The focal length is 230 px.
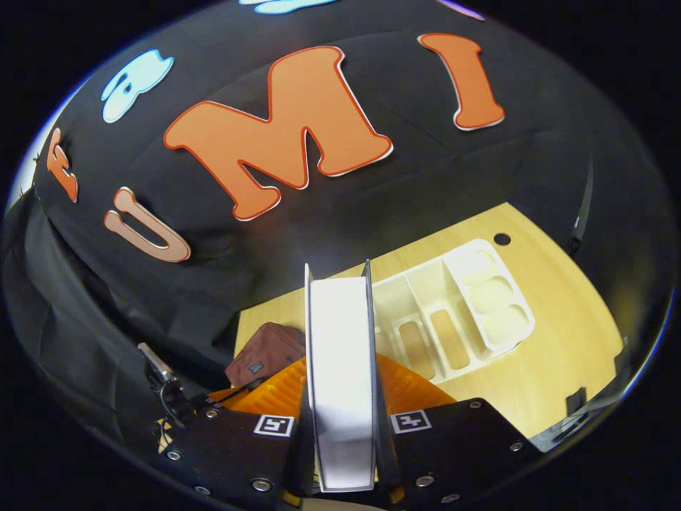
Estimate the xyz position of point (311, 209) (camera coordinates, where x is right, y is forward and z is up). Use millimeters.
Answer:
(-64, 501, 117)

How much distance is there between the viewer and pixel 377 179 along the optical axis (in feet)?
1.514

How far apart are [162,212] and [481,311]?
71.0cm

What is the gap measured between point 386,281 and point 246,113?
1.445ft

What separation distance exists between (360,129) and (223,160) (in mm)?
260

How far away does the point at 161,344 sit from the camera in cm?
71.3

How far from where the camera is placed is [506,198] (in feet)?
1.921

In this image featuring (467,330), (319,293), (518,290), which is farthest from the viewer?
(467,330)

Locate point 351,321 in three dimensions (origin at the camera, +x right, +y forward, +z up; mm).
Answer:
(6, 125, -43)

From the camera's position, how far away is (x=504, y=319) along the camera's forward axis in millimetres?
312

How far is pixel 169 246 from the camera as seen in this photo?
0.492 m

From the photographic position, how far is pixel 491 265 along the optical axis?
0.374 metres

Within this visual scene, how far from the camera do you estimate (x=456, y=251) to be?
41.8 centimetres

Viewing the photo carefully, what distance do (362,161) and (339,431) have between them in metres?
0.460

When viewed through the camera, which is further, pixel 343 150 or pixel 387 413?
pixel 343 150

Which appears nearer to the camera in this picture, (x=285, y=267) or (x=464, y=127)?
(x=464, y=127)

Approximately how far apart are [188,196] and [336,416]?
1.650 feet

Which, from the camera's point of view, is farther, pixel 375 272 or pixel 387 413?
pixel 375 272

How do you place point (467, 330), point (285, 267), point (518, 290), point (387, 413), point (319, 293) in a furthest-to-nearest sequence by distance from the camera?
point (285, 267) > point (467, 330) > point (518, 290) > point (319, 293) > point (387, 413)

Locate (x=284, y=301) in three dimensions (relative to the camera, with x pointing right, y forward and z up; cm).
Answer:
(-20.7, 80.4, -19.4)

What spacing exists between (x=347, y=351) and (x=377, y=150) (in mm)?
414

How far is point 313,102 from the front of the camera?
298mm

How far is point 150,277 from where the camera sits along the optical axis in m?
0.568
